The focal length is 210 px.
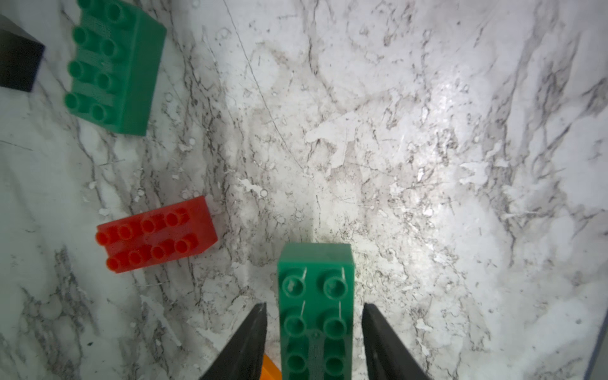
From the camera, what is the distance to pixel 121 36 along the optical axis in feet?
0.36

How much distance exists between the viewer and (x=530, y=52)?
0.11m

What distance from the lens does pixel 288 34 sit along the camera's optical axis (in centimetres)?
11.7

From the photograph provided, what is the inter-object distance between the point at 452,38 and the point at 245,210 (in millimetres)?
149

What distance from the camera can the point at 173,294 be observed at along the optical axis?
14.8cm

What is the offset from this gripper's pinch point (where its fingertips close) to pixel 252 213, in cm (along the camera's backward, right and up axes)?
(-4.0, -3.7, 3.9)

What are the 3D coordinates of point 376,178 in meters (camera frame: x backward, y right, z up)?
(-0.129, 0.040, 0.008)

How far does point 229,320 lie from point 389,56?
18.8 centimetres

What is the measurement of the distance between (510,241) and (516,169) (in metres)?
0.04

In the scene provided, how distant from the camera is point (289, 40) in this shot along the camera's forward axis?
0.386 ft

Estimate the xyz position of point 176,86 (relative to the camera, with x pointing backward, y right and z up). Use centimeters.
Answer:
(-12.5, -7.9, 5.9)

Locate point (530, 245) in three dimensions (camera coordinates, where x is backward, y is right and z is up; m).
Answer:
(-0.131, 0.136, -0.030)

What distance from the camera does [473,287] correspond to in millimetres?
138

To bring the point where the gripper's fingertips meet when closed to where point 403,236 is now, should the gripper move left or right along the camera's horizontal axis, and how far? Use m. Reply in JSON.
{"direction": "right", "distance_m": 0.058}

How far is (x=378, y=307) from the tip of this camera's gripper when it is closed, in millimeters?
69

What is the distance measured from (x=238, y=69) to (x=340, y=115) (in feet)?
0.21

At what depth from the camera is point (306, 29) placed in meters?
0.12

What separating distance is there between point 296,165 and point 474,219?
113 mm

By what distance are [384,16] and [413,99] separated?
0.04 m

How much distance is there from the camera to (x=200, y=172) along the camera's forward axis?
5.23 inches

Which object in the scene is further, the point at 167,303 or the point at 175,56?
the point at 167,303

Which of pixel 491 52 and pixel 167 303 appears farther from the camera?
pixel 167 303

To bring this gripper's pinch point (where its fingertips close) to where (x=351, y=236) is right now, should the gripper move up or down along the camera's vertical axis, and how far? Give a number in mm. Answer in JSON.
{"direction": "up", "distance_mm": 25}

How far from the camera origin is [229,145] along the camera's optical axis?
0.423ft

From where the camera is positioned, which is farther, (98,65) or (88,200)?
(88,200)
